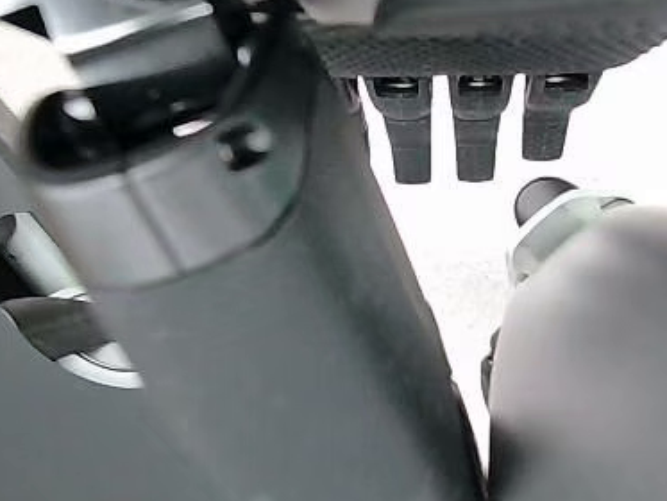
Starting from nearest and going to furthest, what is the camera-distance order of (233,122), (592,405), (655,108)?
(233,122) → (592,405) → (655,108)

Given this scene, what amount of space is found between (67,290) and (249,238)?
22.87 inches

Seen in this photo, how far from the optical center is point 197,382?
0.068 m

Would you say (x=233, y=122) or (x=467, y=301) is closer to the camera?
(x=233, y=122)

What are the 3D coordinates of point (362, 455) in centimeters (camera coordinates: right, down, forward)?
(0.4, 2.9, 7.8)

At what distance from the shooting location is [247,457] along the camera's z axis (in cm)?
7.4

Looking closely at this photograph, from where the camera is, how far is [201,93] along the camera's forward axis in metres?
0.062

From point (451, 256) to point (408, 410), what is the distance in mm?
456

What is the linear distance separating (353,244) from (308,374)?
0.018 meters

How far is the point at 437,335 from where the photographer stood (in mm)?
88

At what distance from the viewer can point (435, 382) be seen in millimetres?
83

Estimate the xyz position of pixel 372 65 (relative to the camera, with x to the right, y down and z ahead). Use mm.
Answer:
(6, -30, 86)

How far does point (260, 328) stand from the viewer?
0.065 metres

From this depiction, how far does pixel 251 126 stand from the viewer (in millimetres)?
57

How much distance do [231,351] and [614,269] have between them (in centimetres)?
9.3

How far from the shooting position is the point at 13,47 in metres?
0.656

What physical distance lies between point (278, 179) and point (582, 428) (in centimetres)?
7.0

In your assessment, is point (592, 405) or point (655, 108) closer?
point (592, 405)

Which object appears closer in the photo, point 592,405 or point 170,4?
point 170,4

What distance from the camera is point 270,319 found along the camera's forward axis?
6.4 centimetres

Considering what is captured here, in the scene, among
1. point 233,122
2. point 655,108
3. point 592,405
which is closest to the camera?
point 233,122

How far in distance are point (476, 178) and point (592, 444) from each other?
0.329 feet

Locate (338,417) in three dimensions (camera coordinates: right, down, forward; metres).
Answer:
(0.001, 0.022, 0.074)
